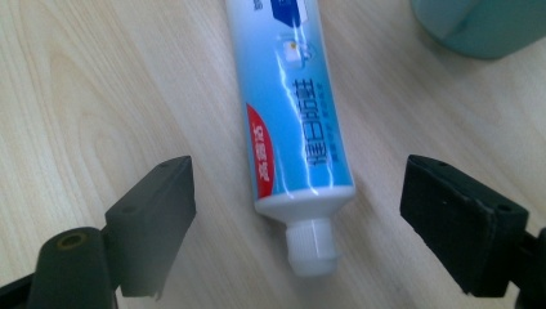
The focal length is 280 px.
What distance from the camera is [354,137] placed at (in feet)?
0.433

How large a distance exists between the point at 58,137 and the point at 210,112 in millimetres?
72

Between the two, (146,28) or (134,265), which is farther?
(146,28)

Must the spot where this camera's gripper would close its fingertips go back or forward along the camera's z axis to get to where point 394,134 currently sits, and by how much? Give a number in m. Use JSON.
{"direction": "forward", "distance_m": 0.020}

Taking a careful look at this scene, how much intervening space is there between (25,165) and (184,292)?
0.309 feet

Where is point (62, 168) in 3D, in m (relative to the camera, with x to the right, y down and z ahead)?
(-0.097, 0.006, 0.128)

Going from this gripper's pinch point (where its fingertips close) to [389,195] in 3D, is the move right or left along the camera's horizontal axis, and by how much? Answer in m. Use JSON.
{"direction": "right", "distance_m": 0.044}

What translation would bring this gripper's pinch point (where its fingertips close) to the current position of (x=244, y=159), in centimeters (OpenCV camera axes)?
(-2.2, -0.4, 1.6)

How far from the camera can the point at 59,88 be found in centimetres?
13.6

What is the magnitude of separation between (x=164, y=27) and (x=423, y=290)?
0.570 ft

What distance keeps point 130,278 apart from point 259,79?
0.245 ft

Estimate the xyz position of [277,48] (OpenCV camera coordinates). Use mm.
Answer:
(2, -39, 104)

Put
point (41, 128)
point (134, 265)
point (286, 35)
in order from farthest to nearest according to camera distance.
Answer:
point (41, 128) → point (286, 35) → point (134, 265)

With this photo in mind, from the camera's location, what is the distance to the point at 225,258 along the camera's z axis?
0.395ft

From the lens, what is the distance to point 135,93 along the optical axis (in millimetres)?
136

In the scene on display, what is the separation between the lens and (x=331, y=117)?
3.90 inches

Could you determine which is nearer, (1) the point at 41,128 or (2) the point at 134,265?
(2) the point at 134,265

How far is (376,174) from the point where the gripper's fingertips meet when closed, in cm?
4.2

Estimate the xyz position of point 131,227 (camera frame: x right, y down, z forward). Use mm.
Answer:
(-32, 16, 63)

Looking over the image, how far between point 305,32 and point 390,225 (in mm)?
89

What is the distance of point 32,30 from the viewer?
5.62 inches

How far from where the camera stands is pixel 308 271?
0.311ft

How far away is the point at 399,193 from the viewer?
0.416 ft

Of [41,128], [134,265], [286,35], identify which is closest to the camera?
[134,265]

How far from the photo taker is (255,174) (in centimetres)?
10.0

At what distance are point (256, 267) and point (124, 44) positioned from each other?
4.98 inches

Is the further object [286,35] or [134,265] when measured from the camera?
[286,35]
